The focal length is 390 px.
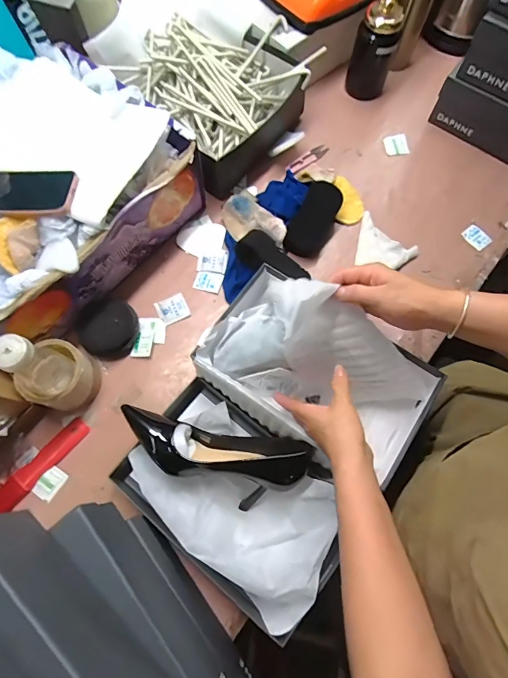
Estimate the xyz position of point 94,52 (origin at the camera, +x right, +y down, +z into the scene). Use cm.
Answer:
(-26.9, -48.4, 65.2)

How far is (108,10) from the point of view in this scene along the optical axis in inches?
26.54

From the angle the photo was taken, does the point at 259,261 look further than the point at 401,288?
Yes

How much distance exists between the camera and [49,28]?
0.75 meters

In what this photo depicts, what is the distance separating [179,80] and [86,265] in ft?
1.25

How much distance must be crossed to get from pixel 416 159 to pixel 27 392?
2.549ft

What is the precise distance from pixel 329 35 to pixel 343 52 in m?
0.05

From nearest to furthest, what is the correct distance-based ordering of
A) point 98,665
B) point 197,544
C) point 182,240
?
point 98,665 → point 197,544 → point 182,240

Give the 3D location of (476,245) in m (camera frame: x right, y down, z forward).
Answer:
(0.391, -0.164, 0.677)

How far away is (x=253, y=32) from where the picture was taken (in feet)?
2.28

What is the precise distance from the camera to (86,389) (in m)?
0.55

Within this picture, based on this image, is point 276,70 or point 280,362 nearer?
point 280,362

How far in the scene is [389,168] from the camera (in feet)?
2.38

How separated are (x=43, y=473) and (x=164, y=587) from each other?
0.26 metres

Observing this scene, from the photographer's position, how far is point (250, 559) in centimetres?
48.8

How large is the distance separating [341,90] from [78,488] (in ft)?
2.80

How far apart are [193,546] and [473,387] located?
43.9cm

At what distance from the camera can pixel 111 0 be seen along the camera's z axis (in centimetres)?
66.2

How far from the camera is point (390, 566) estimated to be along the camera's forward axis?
1.094 ft

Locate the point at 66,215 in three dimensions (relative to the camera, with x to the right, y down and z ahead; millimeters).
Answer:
(-249, -163, 512)

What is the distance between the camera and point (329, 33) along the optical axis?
68.5cm

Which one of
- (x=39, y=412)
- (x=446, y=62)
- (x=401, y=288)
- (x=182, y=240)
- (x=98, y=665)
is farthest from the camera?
(x=446, y=62)
